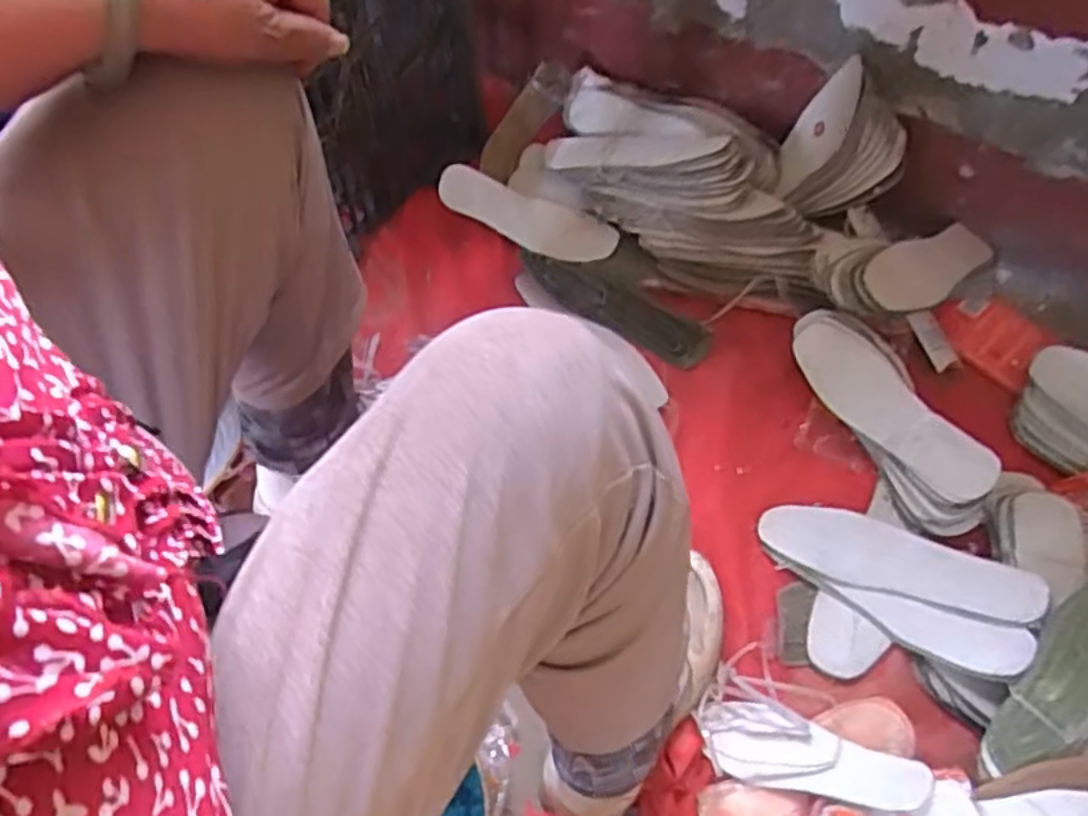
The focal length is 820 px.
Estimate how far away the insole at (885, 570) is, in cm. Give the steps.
Edge pixels: (759, 517), (1042, 616)
Real size ≈ 26.6 cm
Size in pixels = √((1042 - 759)² + (616 - 517)²) = 300 px
Distance = focal length × real size / size in pixels = 820 × 26.6 / 300 = 72.7 cm
